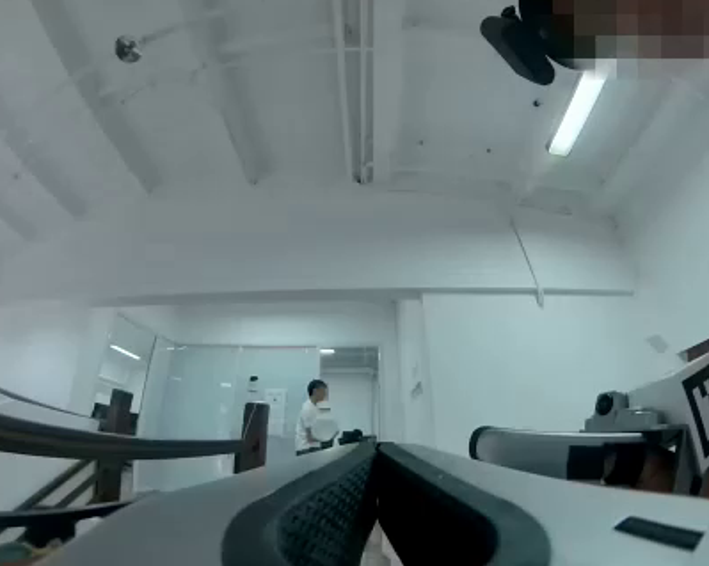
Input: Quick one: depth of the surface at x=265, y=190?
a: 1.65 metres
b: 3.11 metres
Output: b
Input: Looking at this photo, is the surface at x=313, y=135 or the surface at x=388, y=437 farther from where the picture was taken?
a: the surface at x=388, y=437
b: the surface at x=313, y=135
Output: a
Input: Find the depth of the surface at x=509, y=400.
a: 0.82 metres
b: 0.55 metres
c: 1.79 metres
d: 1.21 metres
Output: c
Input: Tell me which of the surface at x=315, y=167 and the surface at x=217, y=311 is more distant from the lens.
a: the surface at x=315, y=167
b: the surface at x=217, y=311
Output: b
